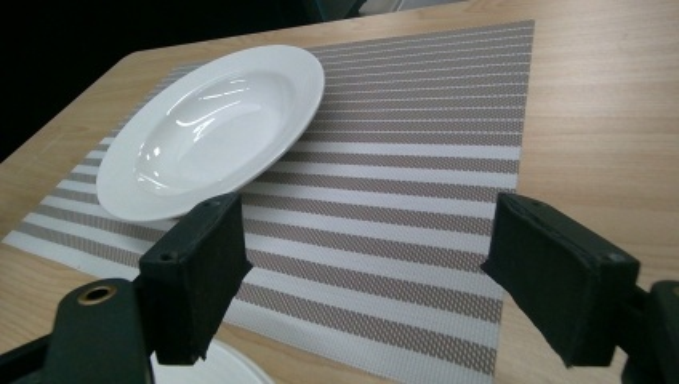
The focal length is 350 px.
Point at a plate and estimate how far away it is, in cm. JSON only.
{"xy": [208, 128], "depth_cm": 34.0}
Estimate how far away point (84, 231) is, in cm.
31.4
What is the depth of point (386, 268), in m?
0.20
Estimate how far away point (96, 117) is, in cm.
47.3
